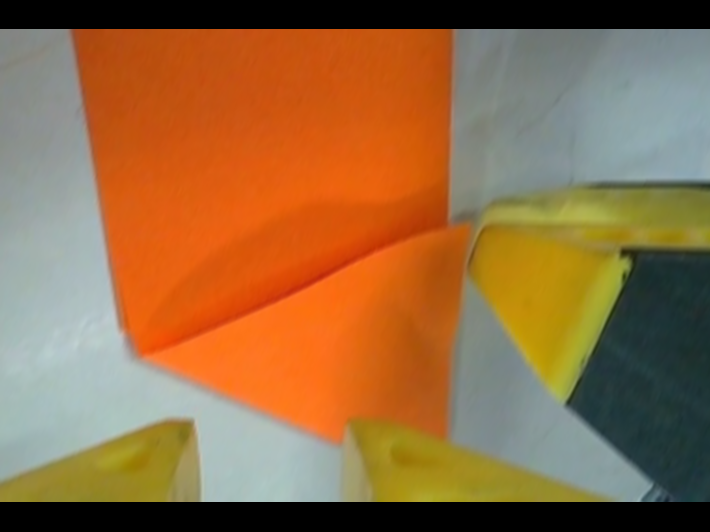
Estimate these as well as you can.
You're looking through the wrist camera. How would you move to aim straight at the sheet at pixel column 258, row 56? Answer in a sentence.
That's 0.1in to the left and 1.2in up.
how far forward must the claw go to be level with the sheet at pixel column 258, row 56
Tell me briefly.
Around 3.0in to go.
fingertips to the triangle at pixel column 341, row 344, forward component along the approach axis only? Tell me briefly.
Around 3.2in forward.
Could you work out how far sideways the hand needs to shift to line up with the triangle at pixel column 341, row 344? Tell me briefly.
Looks like 0.7in to the right.
